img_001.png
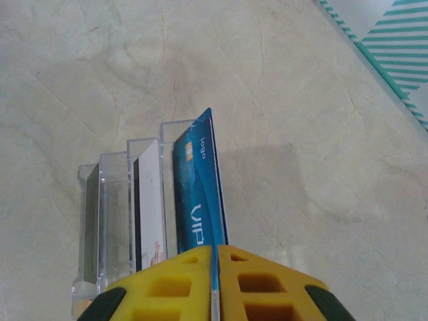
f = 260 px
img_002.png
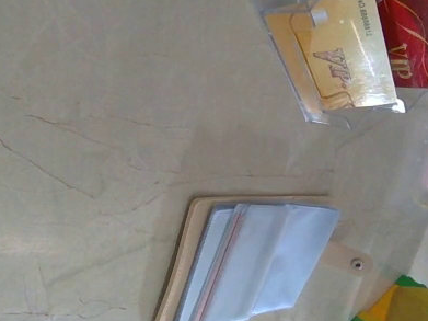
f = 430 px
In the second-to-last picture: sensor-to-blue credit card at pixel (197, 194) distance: 138 millimeters.
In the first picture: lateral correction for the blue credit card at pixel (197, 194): Left by 9 millimeters.
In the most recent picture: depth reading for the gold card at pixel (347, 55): 238 millimeters.
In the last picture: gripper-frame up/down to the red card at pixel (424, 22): Up by 34 millimeters.
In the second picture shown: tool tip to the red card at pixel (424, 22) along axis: 162 millimeters.
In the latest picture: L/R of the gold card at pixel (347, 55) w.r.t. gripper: Right.
